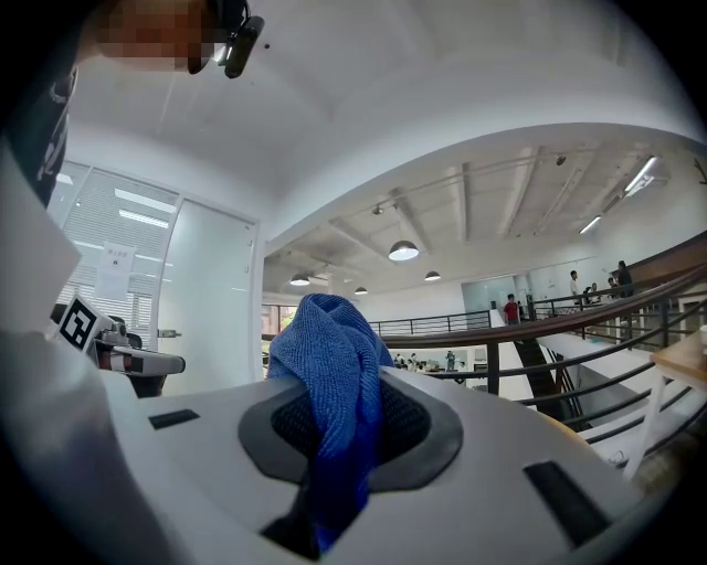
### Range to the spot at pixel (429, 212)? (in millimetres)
Roughly 3903 mm.

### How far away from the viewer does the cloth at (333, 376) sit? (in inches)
Roughly 2.8 in.

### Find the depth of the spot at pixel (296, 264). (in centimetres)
Roughly 531.0 cm.

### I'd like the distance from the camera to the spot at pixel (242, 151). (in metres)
Roughly 1.733 m.

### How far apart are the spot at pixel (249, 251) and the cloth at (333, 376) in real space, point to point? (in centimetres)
Roughly 215.5 cm.

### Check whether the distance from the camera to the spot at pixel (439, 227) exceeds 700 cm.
No.

